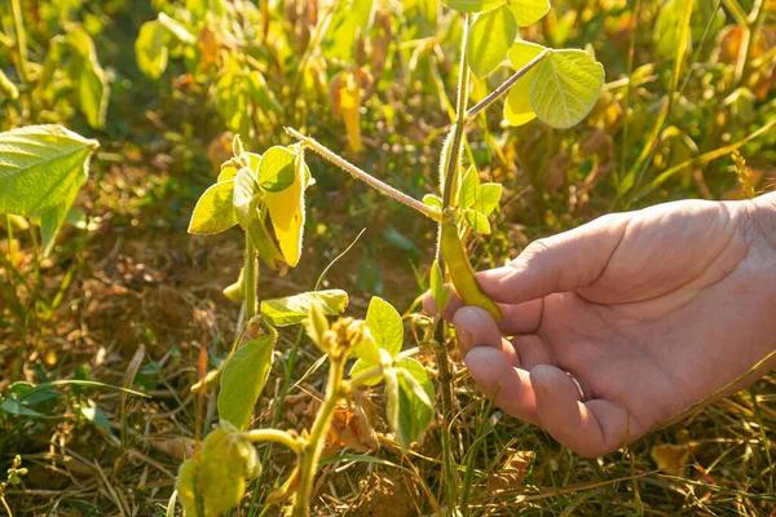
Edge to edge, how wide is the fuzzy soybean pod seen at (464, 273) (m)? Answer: I'd put it at 0.010 metres.
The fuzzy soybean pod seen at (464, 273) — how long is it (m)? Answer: around 0.048 metres
